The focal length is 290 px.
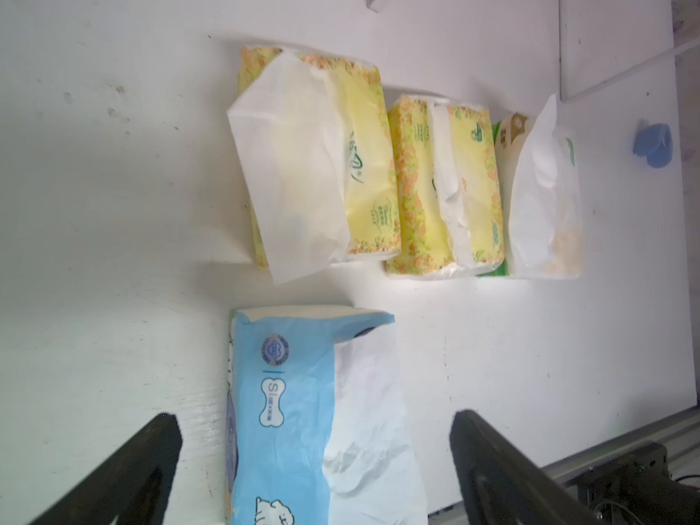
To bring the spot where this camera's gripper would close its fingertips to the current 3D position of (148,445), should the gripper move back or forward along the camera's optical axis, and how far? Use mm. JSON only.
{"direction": "back", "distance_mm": 21}

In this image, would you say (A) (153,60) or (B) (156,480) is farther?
(A) (153,60)

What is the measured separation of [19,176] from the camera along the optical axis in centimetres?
14.1

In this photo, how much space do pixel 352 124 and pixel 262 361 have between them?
14.5cm

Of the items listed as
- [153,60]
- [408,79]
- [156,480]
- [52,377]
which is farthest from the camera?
[408,79]

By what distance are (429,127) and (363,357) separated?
0.17 metres

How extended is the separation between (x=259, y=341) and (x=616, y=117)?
1.898 feet

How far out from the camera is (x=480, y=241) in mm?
240

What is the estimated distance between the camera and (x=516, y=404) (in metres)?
0.33

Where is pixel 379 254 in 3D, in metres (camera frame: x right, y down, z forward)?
(0.019, -0.005, 0.201)

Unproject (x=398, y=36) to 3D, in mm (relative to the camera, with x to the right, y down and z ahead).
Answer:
(43, -195, 275)

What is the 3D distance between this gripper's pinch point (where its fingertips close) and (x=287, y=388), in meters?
0.06

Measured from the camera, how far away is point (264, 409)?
0.483ft

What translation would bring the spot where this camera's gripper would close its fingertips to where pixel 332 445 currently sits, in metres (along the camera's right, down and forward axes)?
(0.000, 0.042, 0.063)

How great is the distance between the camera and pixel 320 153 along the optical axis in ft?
0.57

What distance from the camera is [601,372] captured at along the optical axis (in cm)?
41.7

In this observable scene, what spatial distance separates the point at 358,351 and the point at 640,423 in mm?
517

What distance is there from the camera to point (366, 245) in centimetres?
19.0

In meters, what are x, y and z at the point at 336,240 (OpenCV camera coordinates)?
(-0.009, -0.012, 0.177)

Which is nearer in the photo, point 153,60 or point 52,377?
point 52,377

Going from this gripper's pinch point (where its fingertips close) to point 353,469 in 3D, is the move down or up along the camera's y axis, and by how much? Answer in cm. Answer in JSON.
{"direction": "down", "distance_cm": 5.7}

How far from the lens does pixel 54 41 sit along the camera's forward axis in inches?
5.90

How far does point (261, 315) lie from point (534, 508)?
0.428 feet

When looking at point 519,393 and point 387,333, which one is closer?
point 387,333

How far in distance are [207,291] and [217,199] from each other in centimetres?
5.9

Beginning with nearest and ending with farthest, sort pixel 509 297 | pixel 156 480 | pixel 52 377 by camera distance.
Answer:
pixel 156 480 → pixel 52 377 → pixel 509 297

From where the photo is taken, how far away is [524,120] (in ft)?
0.89
